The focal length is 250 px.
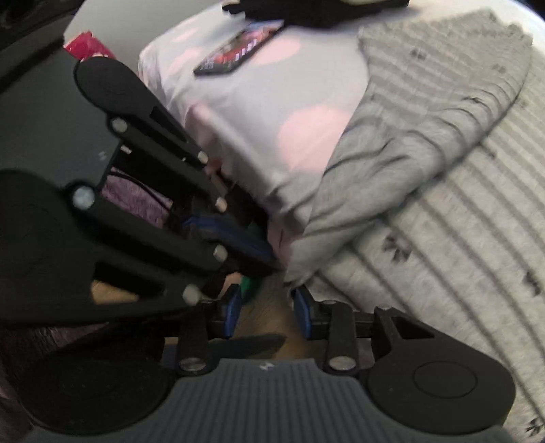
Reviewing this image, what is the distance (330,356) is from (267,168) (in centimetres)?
14.9

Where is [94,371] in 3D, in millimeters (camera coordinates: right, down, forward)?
(-43, 35, 45)

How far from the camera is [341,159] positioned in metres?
0.133

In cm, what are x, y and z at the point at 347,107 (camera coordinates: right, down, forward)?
(6.5, -10.3, 18.9)

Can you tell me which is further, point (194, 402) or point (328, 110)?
point (328, 110)

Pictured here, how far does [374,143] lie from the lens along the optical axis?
0.130 meters

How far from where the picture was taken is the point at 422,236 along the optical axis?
0.400ft

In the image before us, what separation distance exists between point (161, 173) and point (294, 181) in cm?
9.4

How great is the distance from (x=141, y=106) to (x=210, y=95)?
0.629 ft

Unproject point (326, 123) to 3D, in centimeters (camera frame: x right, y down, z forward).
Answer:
(4.5, -8.5, 18.8)

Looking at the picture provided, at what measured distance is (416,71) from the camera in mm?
170

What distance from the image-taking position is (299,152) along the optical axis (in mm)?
182

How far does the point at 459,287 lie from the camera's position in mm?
108

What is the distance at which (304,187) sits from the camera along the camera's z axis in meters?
0.167

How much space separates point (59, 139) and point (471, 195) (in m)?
0.203

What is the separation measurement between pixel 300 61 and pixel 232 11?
270mm

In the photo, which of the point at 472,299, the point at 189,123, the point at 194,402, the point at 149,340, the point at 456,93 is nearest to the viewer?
the point at 194,402

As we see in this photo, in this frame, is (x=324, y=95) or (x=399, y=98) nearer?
(x=399, y=98)

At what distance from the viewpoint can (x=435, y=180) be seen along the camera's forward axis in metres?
0.127

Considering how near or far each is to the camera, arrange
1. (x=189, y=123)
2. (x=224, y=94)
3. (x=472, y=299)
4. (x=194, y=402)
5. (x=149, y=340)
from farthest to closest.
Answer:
(x=189, y=123), (x=224, y=94), (x=472, y=299), (x=149, y=340), (x=194, y=402)

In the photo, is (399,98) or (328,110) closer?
(399,98)

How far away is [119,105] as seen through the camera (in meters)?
0.083

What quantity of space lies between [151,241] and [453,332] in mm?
148
